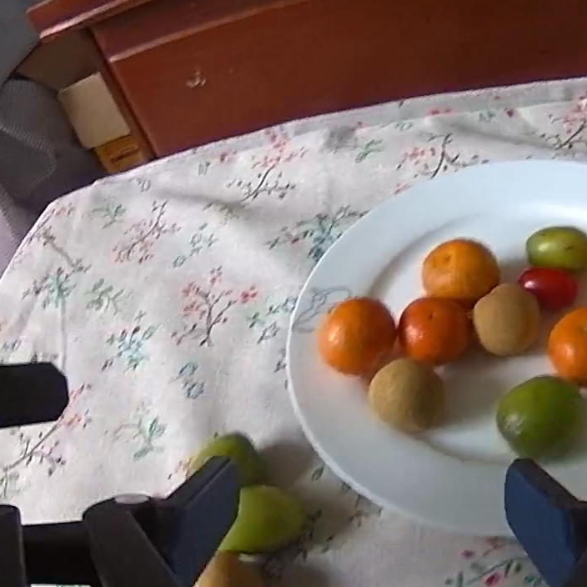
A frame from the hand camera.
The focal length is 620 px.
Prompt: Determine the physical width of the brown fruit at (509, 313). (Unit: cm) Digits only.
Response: 2.7

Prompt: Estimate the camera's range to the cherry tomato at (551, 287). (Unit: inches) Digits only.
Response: 10.0

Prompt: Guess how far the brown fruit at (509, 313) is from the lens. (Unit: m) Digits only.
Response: 0.245

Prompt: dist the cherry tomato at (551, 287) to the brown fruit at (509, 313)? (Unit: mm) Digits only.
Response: 26

